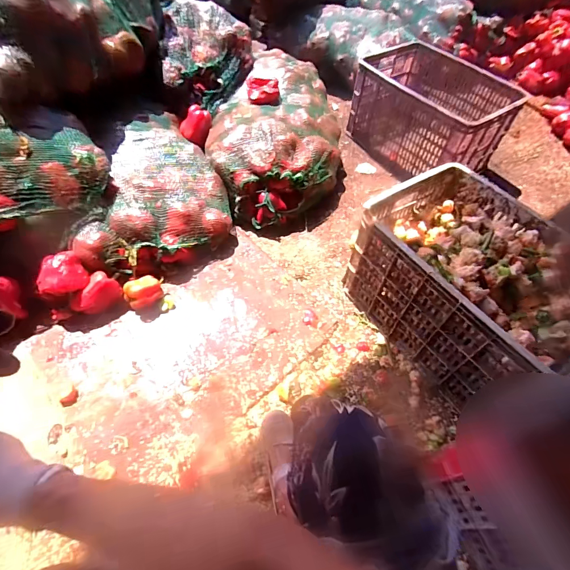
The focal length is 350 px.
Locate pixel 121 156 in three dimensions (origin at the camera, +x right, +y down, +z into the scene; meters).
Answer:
(-0.476, -0.372, 1.018)

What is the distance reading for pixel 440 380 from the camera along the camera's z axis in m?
0.845

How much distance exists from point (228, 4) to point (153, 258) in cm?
190.6

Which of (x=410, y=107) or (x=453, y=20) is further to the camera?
(x=453, y=20)

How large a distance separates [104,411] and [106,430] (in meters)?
0.043

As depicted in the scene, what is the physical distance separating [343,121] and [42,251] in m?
1.350

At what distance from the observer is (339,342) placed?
93.1 cm

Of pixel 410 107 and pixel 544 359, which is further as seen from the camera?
pixel 410 107

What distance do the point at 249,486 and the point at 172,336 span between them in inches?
15.50

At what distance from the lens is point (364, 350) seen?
0.922 metres

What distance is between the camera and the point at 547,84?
5.928ft

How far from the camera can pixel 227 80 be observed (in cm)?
126.4

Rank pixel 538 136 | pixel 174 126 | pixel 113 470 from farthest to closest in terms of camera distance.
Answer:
pixel 538 136, pixel 174 126, pixel 113 470

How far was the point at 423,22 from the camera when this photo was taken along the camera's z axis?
5.763ft

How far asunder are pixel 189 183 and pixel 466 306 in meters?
0.810

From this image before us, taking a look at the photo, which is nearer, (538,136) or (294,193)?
(294,193)

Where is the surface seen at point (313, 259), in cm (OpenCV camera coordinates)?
(9.0, -8.1, 110.3)

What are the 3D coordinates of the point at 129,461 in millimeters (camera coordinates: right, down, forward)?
(-318, 361, 714)

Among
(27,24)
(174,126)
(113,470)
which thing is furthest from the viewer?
(174,126)

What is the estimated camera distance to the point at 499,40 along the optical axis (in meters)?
1.889

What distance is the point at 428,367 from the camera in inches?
34.30

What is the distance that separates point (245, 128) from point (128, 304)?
0.641m

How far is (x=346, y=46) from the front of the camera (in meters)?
1.656
